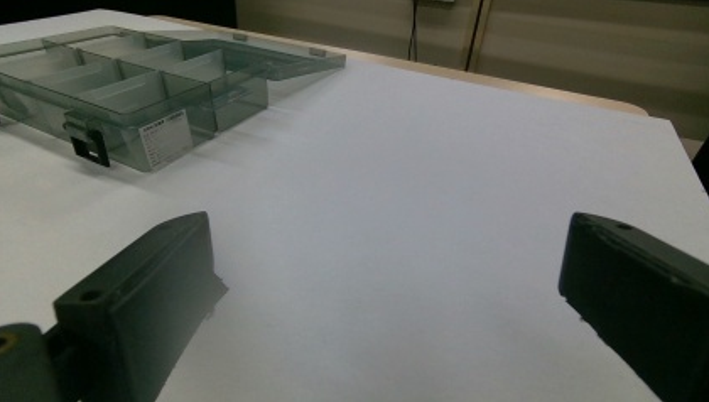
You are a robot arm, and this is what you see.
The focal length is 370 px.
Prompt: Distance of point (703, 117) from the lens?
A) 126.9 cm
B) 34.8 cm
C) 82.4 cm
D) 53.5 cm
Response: A)

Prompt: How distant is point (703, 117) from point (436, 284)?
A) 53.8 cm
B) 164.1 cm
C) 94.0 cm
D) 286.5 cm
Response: B)

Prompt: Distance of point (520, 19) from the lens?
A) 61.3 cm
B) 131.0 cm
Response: B)

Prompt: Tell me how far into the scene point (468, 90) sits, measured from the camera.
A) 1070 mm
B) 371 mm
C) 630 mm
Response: B)

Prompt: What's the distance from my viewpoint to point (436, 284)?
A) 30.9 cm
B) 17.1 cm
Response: B)

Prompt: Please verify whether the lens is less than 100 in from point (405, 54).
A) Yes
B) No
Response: A)

